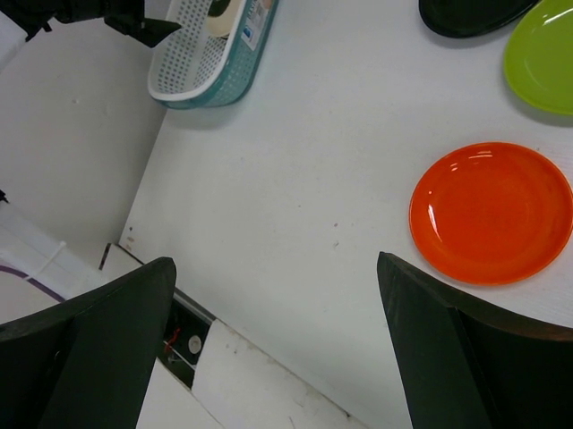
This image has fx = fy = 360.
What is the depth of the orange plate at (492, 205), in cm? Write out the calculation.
Physical span ≈ 14.7 cm
Edge pixels: (491, 142), (491, 284)
Apparent span = 284 - 142 = 142 px
Distance = focal length × physical span / apparent span = 360 × 14.7 / 142 = 37.3 cm
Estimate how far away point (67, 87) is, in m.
0.683
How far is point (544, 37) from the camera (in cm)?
36.0
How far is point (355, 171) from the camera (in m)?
0.470
